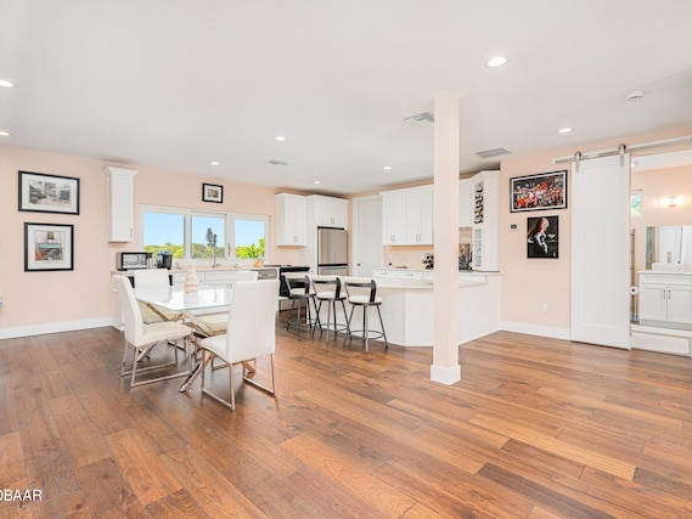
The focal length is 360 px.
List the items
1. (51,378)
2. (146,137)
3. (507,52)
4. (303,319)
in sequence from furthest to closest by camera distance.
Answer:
(303,319)
(146,137)
(51,378)
(507,52)

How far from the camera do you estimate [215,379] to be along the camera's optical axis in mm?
3257

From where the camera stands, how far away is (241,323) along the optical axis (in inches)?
104

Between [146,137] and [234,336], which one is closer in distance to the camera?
[234,336]

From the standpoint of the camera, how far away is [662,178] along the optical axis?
616 cm

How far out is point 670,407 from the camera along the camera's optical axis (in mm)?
2788

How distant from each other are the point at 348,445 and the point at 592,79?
329 centimetres

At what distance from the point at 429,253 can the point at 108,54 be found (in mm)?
5793

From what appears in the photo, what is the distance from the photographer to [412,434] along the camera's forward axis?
2.32 m

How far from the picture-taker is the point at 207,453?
6.72 feet

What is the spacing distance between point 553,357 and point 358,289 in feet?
7.72

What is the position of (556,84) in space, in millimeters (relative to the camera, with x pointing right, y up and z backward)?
(1706, 1426, -3034)

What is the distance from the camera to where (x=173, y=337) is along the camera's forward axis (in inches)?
122

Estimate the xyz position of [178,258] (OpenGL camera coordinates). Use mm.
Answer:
(-2926, 21, -6228)

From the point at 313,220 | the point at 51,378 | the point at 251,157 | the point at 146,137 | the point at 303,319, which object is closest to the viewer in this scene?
the point at 51,378

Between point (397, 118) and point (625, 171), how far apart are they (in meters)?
2.88

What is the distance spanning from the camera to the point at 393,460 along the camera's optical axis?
203 centimetres

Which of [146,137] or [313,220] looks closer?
[146,137]

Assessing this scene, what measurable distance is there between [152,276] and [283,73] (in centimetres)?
294

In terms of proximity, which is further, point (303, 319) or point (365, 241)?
point (365, 241)

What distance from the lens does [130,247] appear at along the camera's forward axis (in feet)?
18.4

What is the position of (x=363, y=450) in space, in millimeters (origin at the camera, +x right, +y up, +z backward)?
(94, -1109, -2122)

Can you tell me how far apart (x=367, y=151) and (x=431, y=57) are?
240cm
